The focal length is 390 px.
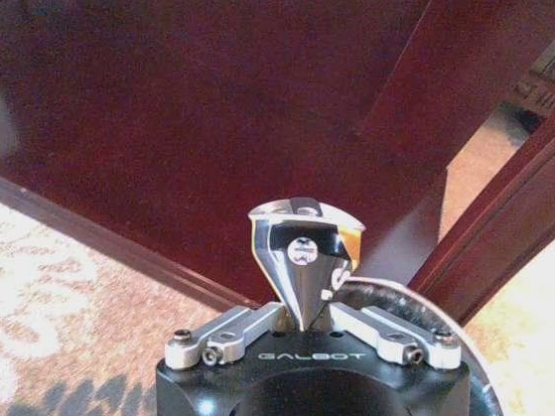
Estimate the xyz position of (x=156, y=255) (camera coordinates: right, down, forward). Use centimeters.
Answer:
(-16.4, 6.5, 52.6)

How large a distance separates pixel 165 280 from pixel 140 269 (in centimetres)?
4.1

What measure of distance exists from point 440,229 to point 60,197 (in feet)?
1.99

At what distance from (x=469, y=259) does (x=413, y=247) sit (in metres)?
0.26

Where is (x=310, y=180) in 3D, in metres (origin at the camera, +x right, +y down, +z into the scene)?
(0.057, -0.048, 0.670)

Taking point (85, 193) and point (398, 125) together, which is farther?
point (398, 125)

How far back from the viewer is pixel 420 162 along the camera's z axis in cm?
75.5

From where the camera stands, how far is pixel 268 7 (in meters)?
0.66

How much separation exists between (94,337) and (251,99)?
0.49 meters

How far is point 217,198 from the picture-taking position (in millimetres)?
603

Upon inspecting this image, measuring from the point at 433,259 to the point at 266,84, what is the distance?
48.7cm

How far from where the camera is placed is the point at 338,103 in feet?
2.39

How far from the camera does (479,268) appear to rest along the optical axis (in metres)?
0.38

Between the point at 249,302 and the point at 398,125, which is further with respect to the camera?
the point at 398,125

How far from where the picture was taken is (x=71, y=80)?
68.5cm

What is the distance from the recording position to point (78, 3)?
2.550 ft

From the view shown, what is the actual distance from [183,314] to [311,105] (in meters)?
0.45

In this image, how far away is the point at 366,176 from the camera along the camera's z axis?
0.71 metres

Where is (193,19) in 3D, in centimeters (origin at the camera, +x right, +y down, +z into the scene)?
(-15.6, -35.0, 71.8)

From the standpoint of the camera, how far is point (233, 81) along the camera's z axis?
771 millimetres

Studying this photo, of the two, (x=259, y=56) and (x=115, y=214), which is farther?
(x=259, y=56)
